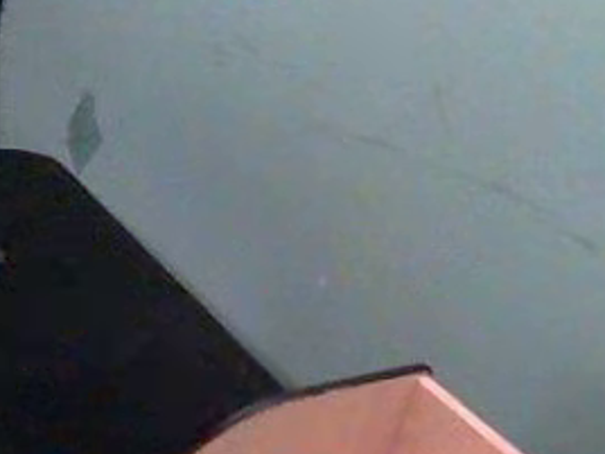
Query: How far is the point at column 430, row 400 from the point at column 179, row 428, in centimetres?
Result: 21.0 cm.
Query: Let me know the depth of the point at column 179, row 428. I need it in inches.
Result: 19.9 in.
